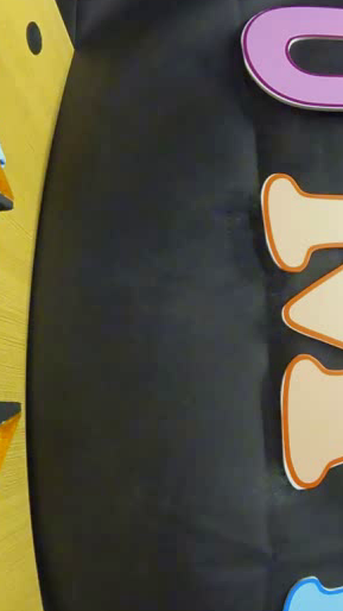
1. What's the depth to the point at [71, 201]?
47.4 cm
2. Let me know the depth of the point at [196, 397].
39.8 cm
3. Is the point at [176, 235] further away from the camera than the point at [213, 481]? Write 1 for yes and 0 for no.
1
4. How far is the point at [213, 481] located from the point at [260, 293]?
21.3 cm
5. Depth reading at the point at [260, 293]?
40.8 cm
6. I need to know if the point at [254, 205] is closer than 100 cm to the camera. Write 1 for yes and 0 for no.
1
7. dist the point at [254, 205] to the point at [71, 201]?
26.3 cm
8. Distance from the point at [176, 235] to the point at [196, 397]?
18.4 cm
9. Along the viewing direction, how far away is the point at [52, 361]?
43.5 cm
